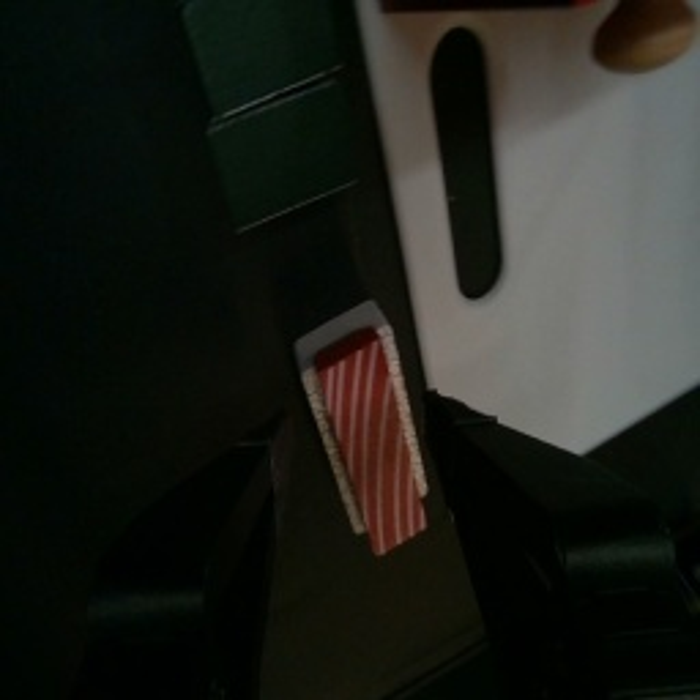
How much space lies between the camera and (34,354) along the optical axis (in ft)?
0.52

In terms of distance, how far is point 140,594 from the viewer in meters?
0.07

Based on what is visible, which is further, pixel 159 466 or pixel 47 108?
pixel 159 466

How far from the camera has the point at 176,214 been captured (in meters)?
0.15

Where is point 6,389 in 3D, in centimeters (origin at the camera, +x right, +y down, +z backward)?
(-13.0, 1.0, -16.1)

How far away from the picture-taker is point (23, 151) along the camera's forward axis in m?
0.14

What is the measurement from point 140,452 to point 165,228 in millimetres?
75

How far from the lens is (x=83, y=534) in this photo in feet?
0.62

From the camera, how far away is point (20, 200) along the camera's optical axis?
141mm

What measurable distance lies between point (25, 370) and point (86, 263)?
4.1cm

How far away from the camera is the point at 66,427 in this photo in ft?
0.56

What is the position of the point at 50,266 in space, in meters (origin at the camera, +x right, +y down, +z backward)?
(-0.106, -0.023, -0.149)

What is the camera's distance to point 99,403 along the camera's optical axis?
0.17 metres

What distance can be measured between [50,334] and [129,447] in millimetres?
45

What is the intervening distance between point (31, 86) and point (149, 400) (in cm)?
8.9

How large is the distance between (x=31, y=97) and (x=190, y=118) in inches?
1.84

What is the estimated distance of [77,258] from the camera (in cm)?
15.0

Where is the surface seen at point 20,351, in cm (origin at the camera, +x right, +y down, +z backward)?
(-12.2, -0.1, -15.7)
